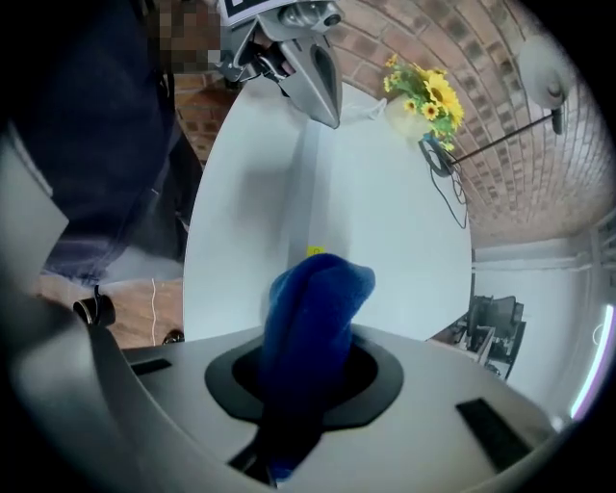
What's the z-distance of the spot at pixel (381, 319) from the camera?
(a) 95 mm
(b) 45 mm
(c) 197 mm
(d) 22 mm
(c) 197 mm

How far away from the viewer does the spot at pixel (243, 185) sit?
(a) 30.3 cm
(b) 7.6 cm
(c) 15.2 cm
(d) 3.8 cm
(c) 15.2 cm

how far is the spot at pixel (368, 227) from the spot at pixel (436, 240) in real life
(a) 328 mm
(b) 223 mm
(b) 223 mm

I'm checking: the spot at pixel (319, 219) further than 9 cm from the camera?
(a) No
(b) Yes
(b) Yes

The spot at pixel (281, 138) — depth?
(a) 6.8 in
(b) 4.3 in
(a) 6.8 in

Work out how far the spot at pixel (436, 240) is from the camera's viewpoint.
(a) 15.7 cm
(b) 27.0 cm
(b) 27.0 cm

